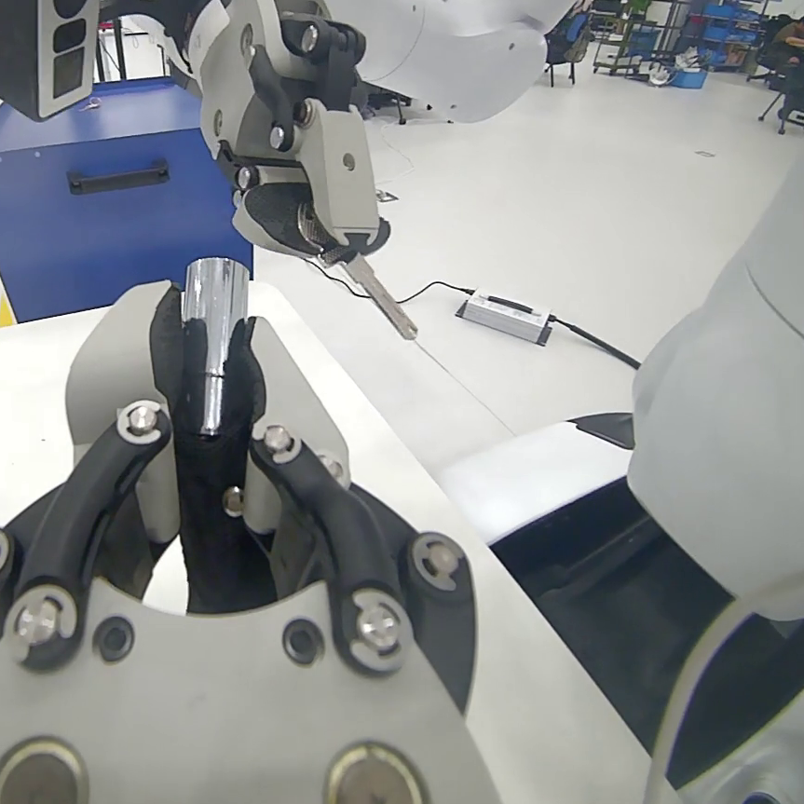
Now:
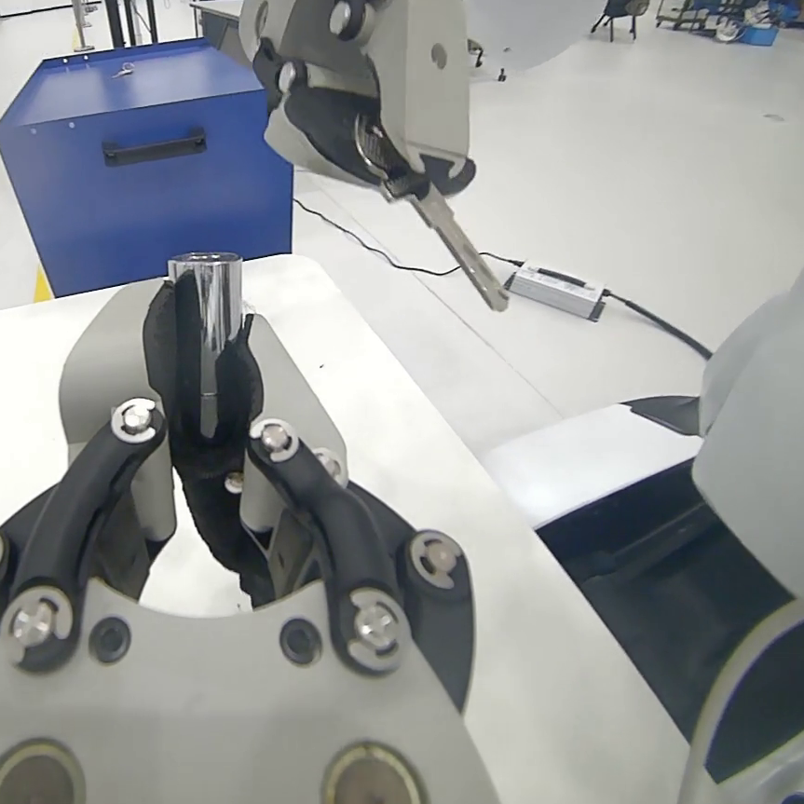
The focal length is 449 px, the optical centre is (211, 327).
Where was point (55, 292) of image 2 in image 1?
[18, 318]
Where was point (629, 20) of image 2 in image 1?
[568, 67]
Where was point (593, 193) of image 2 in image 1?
[538, 226]
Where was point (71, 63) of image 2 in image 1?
hidden
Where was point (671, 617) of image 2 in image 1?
[625, 626]
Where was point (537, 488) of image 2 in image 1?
[491, 505]
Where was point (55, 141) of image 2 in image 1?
[21, 169]
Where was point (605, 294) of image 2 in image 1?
[551, 320]
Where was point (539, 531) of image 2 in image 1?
[494, 547]
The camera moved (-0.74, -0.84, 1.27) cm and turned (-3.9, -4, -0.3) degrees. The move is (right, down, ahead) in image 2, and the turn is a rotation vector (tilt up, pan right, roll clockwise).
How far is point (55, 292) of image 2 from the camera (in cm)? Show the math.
Match in image 1: (18, 318)
Lens distortion: small
Without the rotation = (18, 318) rotated by (3.9, 4, 0.3) degrees = (54, 287)
Parallax in y = 287 - 292 = -5 px, too small to triangulate
Estimated depth ≈ 71.2 cm
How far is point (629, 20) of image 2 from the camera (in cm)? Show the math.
Match in image 1: (568, 67)
Lens distortion: too large to triangulate
Estimated depth ≈ 474.1 cm
